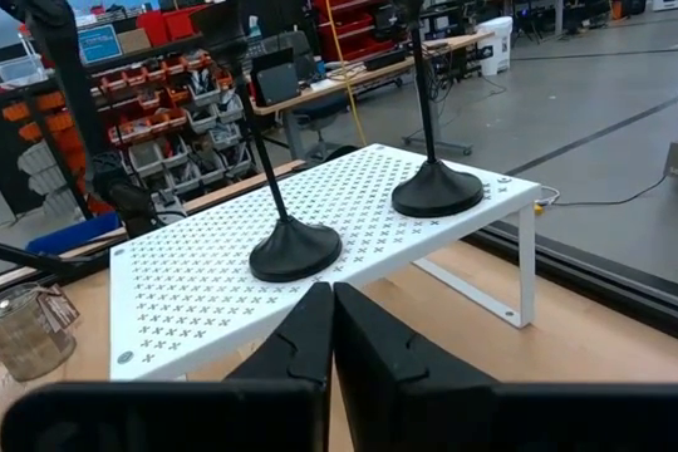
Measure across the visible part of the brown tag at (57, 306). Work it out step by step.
Physical size ~ 5.1 cm
Edge pixels: (48, 289), (68, 325)
Size in the image = sqrt((68 - 48)**2 + (325 - 289)**2) = 41 px
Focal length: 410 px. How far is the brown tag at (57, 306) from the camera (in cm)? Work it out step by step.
Depth = focal length * physical size / size in the image = 410 * 5.1 / 41 = 51.0 cm
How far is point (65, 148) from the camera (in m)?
2.534
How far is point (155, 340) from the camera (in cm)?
25.1
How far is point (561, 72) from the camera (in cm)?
423.6
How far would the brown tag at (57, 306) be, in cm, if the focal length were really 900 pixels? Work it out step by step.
Depth = focal length * physical size / size in the image = 900 * 5.1 / 41 = 112.0 cm
